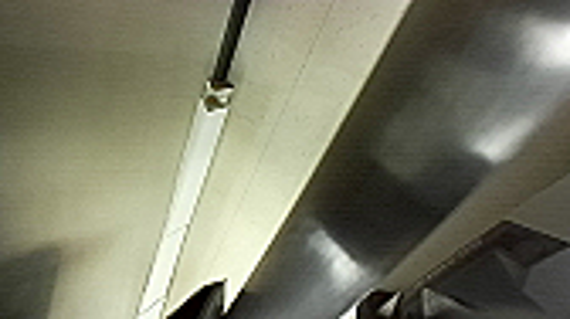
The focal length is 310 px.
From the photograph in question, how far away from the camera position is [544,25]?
0.083m

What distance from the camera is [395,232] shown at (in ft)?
0.303

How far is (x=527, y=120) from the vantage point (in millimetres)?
85

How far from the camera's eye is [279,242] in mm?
107

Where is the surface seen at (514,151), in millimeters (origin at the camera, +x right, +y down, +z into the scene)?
(67, -2, 89)

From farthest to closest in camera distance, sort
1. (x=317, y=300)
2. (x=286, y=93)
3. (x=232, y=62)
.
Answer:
(x=286, y=93) > (x=232, y=62) > (x=317, y=300)

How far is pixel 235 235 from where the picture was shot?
96.3 cm

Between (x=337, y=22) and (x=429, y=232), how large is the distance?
2.085ft

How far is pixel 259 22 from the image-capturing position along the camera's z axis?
0.685 metres

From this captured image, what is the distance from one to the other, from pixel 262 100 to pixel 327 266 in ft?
2.244

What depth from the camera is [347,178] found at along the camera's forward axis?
0.319 feet

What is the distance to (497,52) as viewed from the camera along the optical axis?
0.277 feet

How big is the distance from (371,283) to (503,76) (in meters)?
0.070

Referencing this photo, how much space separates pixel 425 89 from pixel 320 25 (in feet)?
2.092

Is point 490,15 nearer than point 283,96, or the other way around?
point 490,15

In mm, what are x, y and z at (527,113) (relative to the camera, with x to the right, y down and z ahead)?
(68, -13, 85)

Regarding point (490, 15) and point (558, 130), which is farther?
point (558, 130)

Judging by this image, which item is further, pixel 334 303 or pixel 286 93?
pixel 286 93

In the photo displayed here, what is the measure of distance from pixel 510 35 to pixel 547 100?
0.81 inches

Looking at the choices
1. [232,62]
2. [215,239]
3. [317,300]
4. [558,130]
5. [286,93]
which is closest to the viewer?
[317,300]

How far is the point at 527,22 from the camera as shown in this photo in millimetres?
84

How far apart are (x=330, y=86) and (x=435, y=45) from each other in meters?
0.615

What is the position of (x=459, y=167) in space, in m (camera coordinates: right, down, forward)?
(0.049, 0.002, 0.086)
